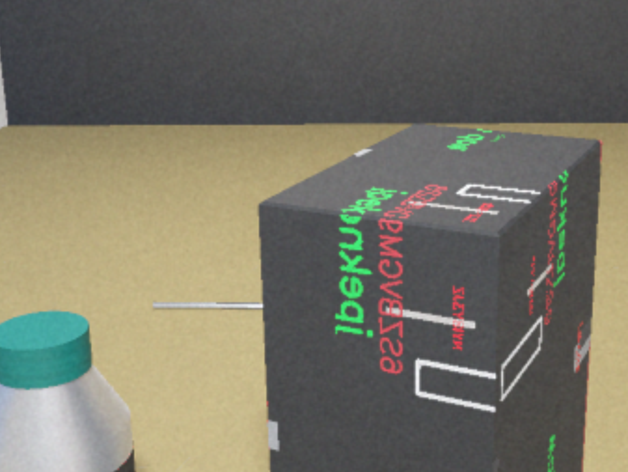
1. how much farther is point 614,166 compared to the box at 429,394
about 66.6 cm
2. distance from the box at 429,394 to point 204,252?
about 48.7 cm
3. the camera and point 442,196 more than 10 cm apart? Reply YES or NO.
YES
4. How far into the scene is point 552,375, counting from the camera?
about 27.4 cm
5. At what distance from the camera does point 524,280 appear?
about 23.7 cm
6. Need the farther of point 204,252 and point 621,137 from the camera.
point 621,137
